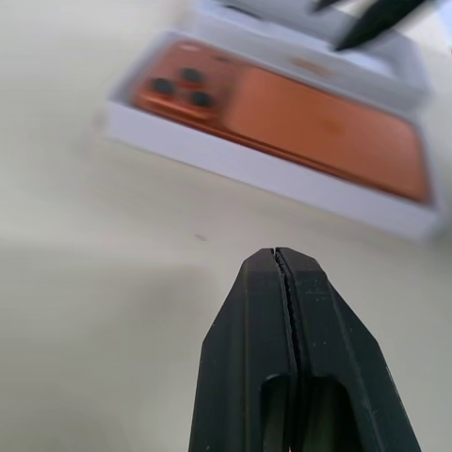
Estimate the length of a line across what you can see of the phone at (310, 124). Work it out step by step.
Actual size ≈ 15.4 cm
Edges: (150, 68), (425, 165)
Size in pixels = sqrt((425 - 150)^2 + (165 - 68)^2) = 292 px
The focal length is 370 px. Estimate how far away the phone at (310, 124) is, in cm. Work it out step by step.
Distance = focal length * actual size / size in pixels = 370 * 15.4 / 292 = 19.5 cm
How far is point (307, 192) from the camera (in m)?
0.182
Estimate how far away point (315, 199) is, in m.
0.184
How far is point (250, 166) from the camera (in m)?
0.176
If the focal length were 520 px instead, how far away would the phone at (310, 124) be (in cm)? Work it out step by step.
Distance = focal length * actual size / size in pixels = 520 * 15.4 / 292 = 27.4 cm
